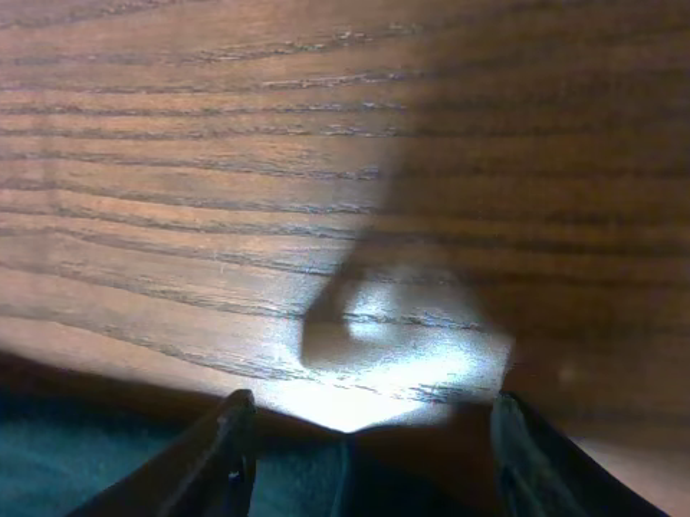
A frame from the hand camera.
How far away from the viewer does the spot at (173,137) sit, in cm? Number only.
10.7
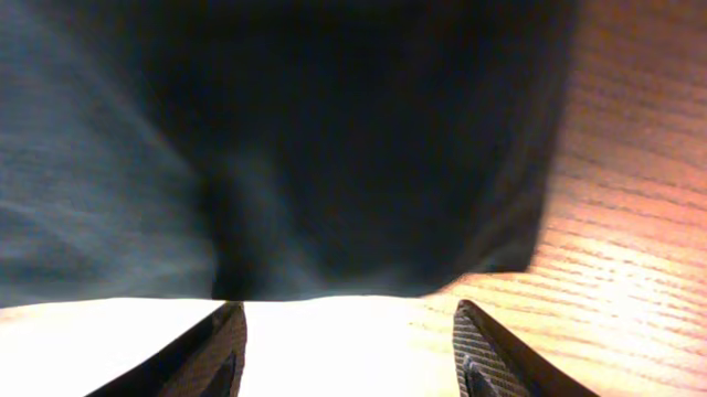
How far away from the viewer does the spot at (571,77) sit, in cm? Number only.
7.3
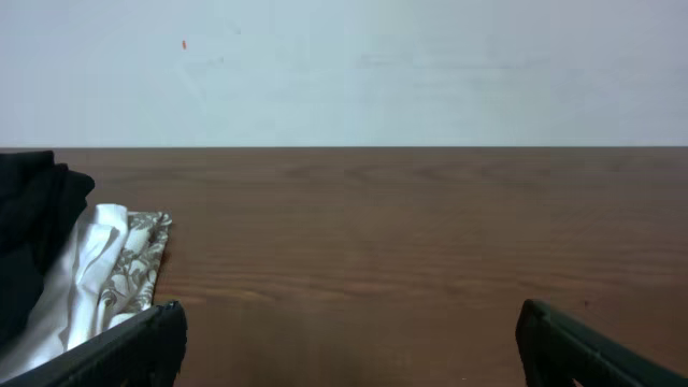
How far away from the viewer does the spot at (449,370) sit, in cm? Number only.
26.3
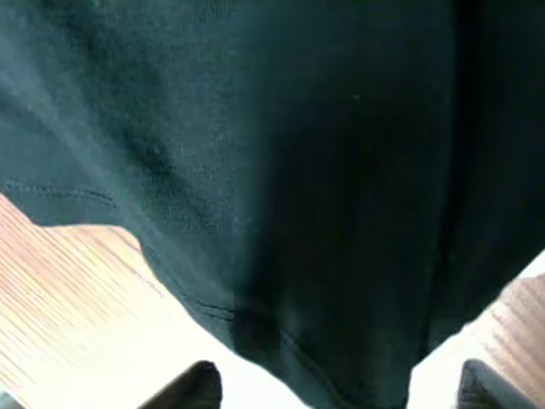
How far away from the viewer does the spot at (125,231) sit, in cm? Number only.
26.1
